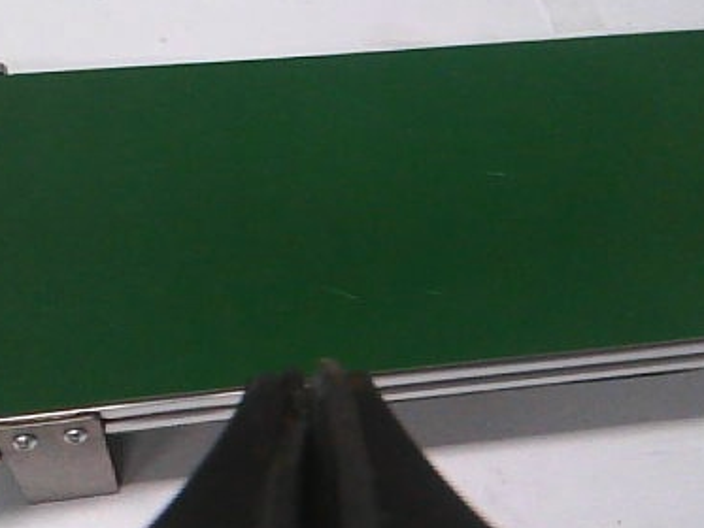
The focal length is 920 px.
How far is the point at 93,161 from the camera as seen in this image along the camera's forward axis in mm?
347

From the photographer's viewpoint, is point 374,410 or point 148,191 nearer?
point 374,410

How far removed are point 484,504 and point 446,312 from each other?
87mm

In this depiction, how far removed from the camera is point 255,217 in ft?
1.119

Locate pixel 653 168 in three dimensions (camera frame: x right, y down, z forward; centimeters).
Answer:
(11.9, -3.8, 37.2)

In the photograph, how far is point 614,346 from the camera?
12.85 inches

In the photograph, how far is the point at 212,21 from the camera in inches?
19.29

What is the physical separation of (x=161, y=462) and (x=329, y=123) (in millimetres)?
149

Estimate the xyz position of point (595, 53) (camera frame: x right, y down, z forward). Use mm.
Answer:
(106, -92, 405)

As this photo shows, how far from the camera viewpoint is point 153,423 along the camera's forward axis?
1.013 feet

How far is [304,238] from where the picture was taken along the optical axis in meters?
0.338

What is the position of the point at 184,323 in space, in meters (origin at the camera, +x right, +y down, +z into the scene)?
(-0.057, 0.020, 0.314)

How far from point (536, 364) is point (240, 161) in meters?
0.133

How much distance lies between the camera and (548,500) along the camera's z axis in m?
0.369

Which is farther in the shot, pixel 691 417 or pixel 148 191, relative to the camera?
pixel 691 417

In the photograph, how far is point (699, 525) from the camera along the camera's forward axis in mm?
370

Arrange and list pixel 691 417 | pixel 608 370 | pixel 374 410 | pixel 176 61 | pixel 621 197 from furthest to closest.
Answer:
pixel 176 61 → pixel 691 417 → pixel 621 197 → pixel 608 370 → pixel 374 410

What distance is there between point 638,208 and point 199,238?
16.8 centimetres

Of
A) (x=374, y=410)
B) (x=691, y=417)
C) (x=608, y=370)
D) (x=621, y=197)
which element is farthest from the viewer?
(x=691, y=417)

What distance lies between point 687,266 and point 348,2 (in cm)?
25.1

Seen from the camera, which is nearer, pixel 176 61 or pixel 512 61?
pixel 512 61

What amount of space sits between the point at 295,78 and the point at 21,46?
0.174 meters

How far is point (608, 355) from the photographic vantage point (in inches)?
12.87
